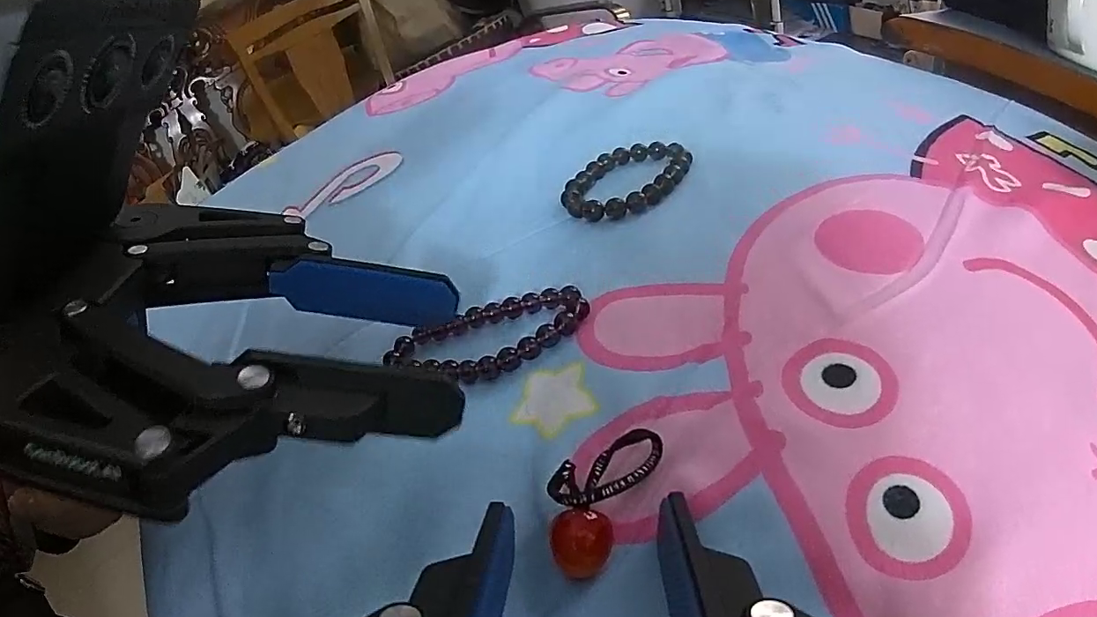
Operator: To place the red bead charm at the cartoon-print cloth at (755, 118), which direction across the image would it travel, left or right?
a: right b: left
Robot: a
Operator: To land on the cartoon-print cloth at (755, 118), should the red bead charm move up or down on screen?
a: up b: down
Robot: a
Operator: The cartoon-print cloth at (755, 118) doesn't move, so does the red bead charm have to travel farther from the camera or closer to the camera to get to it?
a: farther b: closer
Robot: a
